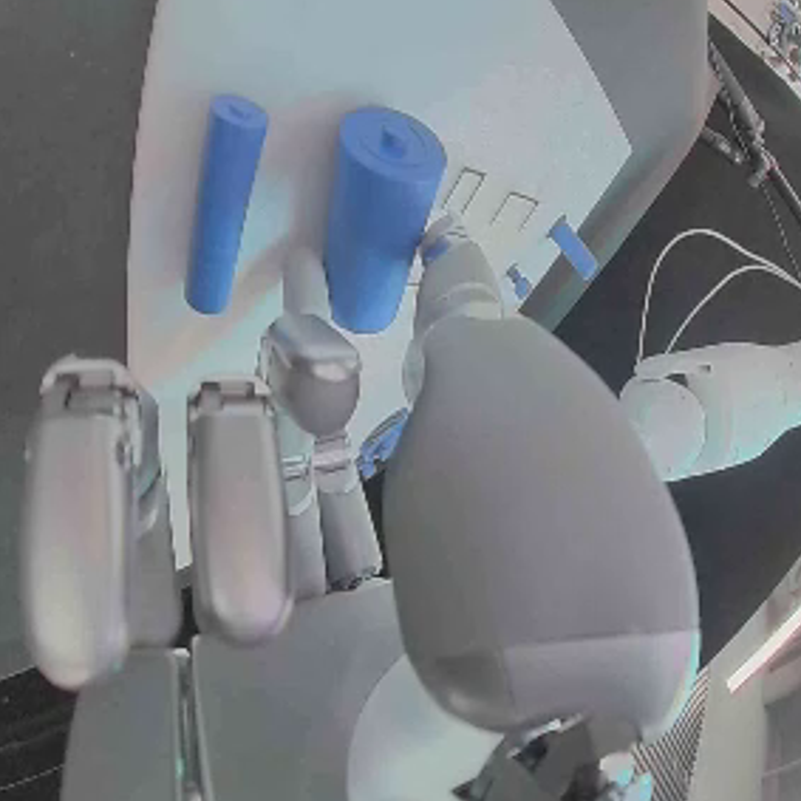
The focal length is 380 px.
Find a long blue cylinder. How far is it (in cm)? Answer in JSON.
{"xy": [233, 142], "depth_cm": 7.6}
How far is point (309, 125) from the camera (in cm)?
10.5
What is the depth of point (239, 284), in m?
0.130
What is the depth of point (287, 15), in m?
0.078
